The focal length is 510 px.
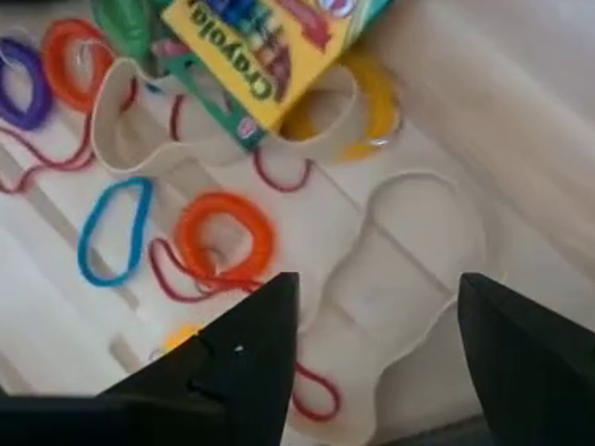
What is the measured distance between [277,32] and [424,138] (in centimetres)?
7.5

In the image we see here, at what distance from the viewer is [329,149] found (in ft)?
0.74

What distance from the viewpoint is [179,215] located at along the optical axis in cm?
27.8

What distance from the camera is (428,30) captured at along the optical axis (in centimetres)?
20.7

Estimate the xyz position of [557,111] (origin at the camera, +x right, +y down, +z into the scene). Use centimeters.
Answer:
(10.1, -4.3, 19.1)

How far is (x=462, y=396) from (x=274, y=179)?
0.13 meters

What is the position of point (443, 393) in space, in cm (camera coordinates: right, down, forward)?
(6.6, 7.7, 23.1)

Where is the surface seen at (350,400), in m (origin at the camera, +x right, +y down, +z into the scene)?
(0.026, 0.086, 0.252)

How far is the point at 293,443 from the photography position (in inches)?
10.68

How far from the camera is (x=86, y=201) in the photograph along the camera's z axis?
30.7 centimetres

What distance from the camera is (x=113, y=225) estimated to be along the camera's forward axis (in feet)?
0.98

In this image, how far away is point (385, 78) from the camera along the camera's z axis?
0.711 feet

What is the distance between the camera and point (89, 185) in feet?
0.99

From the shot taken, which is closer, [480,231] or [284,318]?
[284,318]

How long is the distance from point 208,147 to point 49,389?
20.7cm

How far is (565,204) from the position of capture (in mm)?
195

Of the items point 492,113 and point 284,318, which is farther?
point 492,113

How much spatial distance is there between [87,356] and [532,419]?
0.31 m

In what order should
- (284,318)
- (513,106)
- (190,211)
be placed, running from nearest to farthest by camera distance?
(284,318) → (513,106) → (190,211)

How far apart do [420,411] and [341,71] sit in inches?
6.20

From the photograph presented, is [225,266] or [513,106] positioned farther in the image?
[225,266]

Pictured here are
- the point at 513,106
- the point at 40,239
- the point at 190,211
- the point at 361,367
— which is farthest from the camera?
the point at 40,239

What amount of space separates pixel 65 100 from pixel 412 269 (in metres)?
0.21
